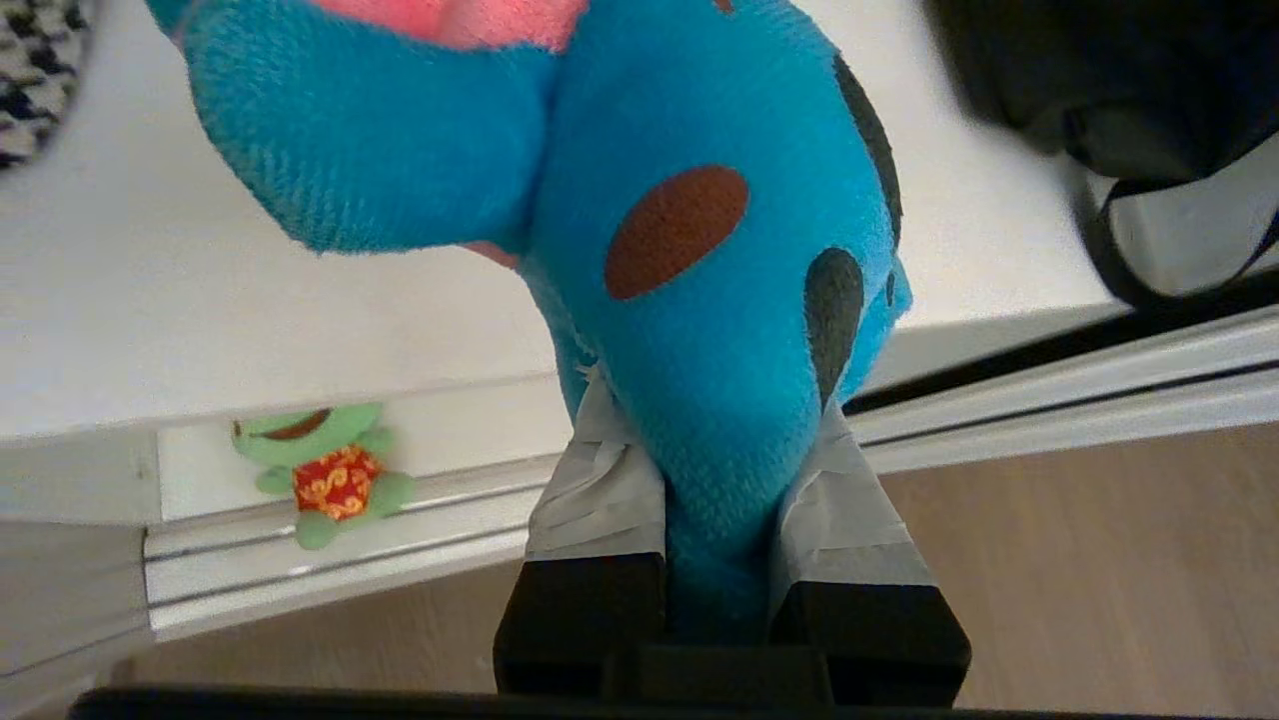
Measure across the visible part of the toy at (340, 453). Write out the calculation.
Actual span ≈ 12.7 cm
Endpoints: (265, 491), (387, 430)
Span in the image = √((387 - 265)² + (491 - 430)²) = 136 px
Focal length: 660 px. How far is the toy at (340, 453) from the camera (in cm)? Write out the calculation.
Depth = focal length × actual span / span in the image = 660 × 12.7 / 136 = 61.6 cm
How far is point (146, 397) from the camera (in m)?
0.230
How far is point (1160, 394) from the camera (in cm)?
48.1
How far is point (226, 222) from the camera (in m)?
0.257
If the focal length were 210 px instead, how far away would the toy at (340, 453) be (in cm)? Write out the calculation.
Depth = focal length × actual span / span in the image = 210 × 12.7 / 136 = 19.6 cm
